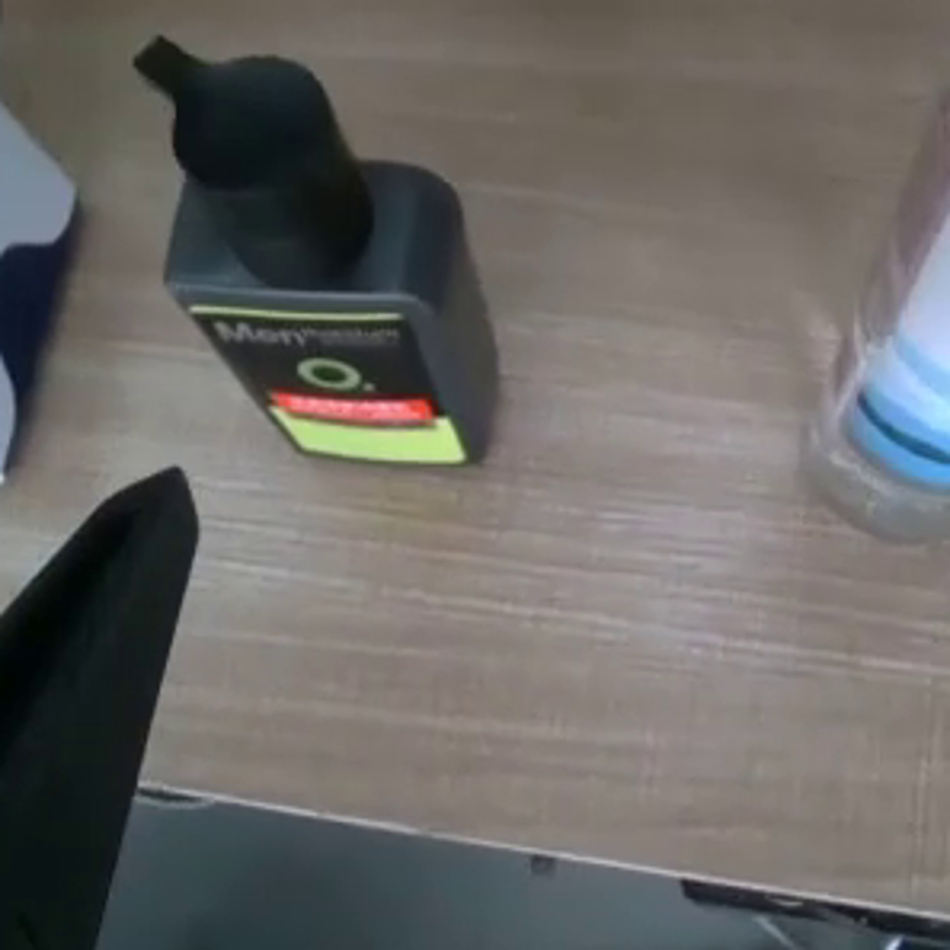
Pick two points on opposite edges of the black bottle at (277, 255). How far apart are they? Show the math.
Real span ≈ 6.7 cm
Edge pixels: (169, 270), (460, 231)
Span in the image = √((460 - 169)² + (270 - 231)²) = 294 px
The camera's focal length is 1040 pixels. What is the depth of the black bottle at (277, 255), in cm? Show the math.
Depth = focal length × real span / span in the image = 1040 × 6.7 / 294 = 23.7 cm
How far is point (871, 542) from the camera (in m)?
0.32
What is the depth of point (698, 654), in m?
0.31
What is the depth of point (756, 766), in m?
0.30
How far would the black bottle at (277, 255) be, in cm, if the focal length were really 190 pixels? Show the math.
Depth = focal length × real span / span in the image = 190 × 6.7 / 294 = 4.3 cm
